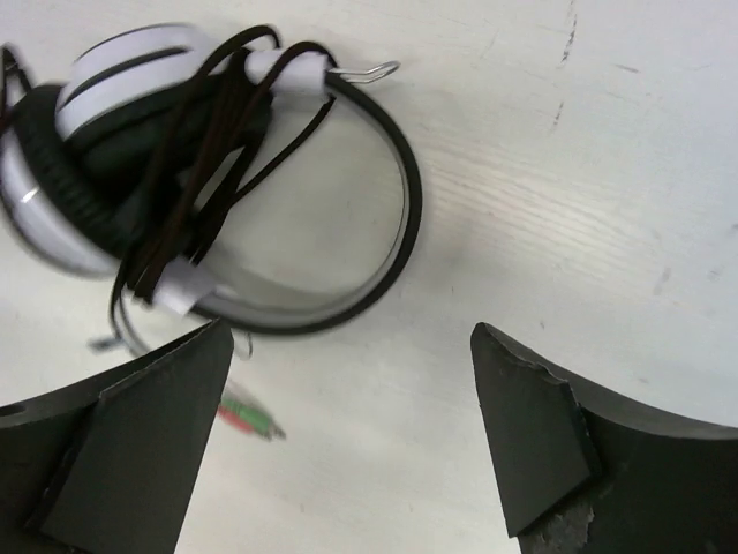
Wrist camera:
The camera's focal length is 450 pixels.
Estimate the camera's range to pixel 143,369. 9.9 centimetres.
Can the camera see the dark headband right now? Yes.
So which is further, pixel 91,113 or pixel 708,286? Pixel 708,286.
